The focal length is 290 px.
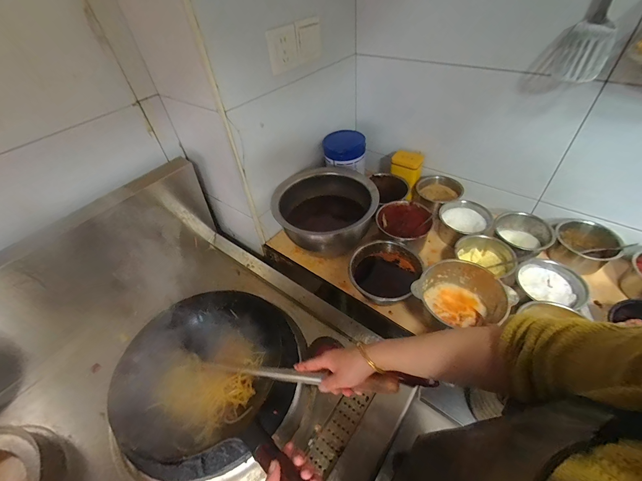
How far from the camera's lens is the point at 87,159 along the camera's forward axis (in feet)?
2.24

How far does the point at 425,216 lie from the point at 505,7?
1.560ft

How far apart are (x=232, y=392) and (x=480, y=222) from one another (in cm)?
76.4

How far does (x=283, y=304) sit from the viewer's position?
0.85 metres

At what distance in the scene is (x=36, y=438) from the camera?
613 mm

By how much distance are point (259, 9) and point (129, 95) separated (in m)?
0.38

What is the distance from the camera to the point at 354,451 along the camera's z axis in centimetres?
57.5

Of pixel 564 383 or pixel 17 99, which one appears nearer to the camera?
pixel 564 383

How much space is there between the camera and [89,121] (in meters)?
0.66

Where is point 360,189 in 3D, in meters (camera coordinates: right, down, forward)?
(0.117, -0.152, 0.866)

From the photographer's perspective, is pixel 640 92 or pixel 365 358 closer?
pixel 365 358

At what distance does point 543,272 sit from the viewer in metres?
0.68

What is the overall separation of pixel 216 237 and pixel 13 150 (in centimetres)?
50.7

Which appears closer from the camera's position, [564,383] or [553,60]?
[564,383]

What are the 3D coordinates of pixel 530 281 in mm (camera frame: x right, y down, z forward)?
(487, 95, 675)

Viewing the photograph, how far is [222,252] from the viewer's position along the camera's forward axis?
988 millimetres

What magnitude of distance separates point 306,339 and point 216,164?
527mm

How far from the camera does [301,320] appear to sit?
0.81 meters

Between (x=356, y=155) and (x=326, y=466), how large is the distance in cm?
79.7

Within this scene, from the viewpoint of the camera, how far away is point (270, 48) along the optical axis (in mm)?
652

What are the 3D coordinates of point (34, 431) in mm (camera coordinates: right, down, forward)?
(-626, 417, 637)

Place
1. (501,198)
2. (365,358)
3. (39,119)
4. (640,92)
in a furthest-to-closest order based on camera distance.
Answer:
(501,198) → (39,119) → (640,92) → (365,358)

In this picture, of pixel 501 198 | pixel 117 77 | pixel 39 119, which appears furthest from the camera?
pixel 501 198
